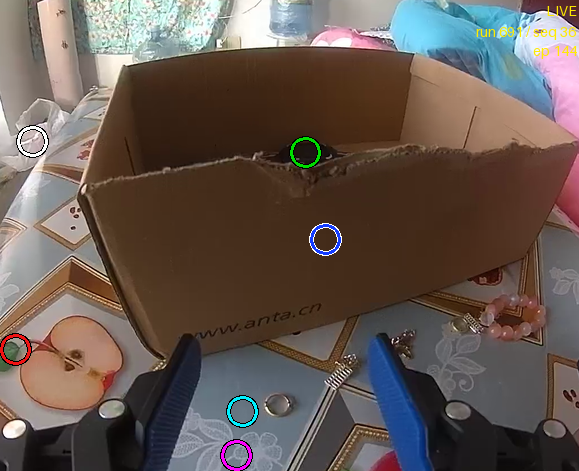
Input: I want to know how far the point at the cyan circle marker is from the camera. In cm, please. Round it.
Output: 16 cm
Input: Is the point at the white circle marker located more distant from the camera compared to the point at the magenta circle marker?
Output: Yes
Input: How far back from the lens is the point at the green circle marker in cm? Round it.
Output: 33 cm
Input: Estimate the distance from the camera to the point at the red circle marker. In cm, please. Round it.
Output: 16 cm
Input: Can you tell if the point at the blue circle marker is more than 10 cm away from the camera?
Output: Yes
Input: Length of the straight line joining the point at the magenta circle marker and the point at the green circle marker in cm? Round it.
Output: 27 cm
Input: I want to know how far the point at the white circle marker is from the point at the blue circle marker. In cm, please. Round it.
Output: 163 cm
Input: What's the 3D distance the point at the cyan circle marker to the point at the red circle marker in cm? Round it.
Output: 15 cm
